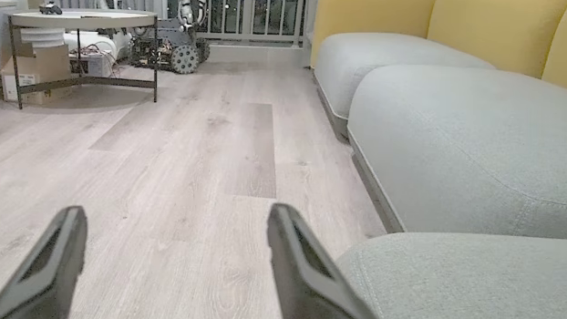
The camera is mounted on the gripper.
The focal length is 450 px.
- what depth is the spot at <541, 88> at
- The camera is 139 cm from the spot at <541, 88>.
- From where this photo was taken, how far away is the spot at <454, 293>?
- Depth: 47 cm.
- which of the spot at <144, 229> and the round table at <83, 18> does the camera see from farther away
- I'd go with the round table at <83, 18>.
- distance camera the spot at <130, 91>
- It's about 266 cm away.
